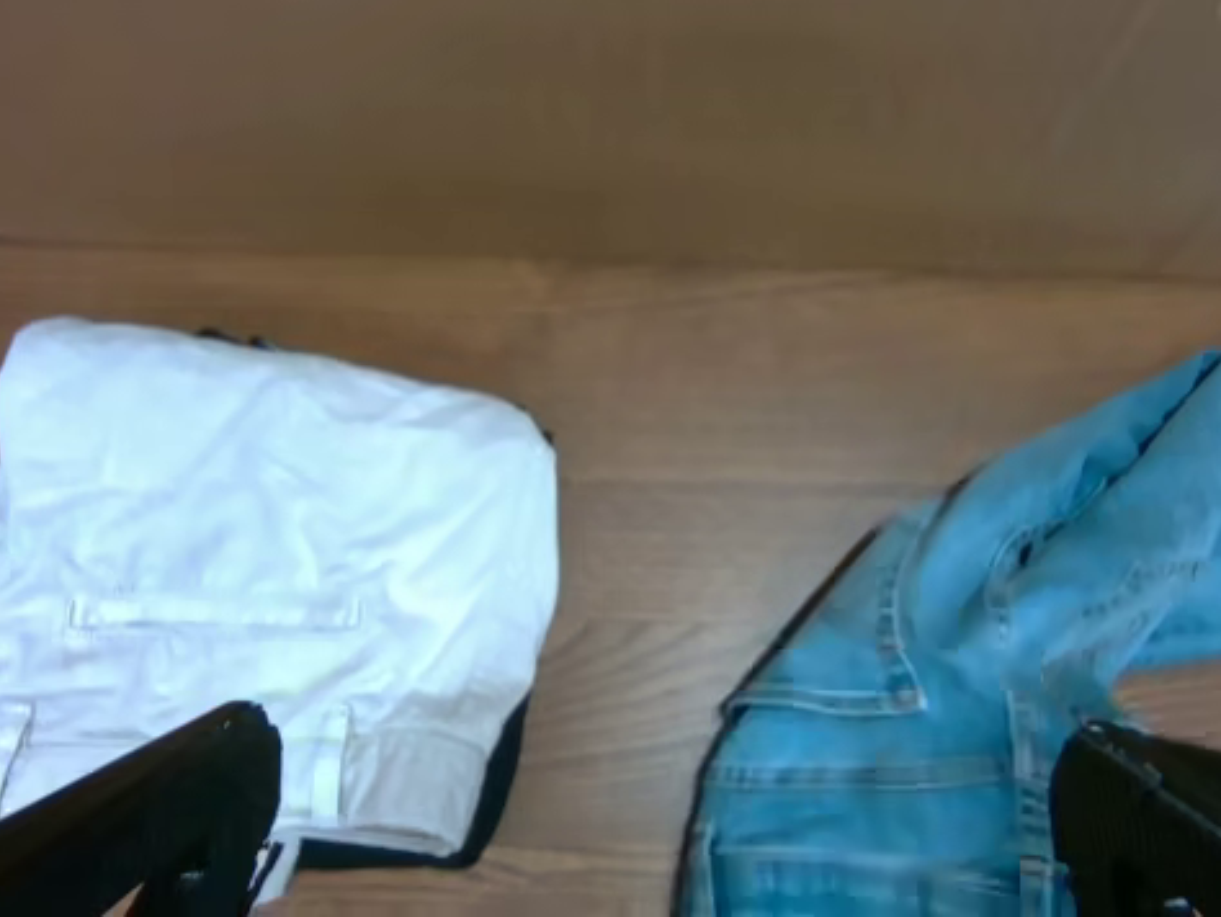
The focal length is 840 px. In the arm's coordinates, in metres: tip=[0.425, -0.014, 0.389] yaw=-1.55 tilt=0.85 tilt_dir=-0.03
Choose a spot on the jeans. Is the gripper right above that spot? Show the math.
Jeans: pixel (1057, 686)
Spot straight below the gripper: (624, 795)
Gap right in the picture ≈ 0.213 m
Gap up in the picture ≈ 0.051 m
Picture right, in the arm's axes = (cos(yaw), sin(yaw)) = (cos(-1.55), sin(-1.55)) = (0.021, -1.000)
Picture up, in the arm's axes = (-sin(yaw), cos(yaw)) = (1.000, 0.021)
Move = gap right × picture right + gap up × picture up = 0.213 × (0.021, -1.000) + 0.051 × (1.000, 0.021) = (0.055, -0.212) m
New position = tip + move = (0.425, -0.014) + (0.055, -0.212) = (0.480, -0.226) m
Distance to move = √(0.055² + (-0.212)²) = 0.219 m
Lined up (within 0.02 m)? 0.219 ≥ 0.02, so no
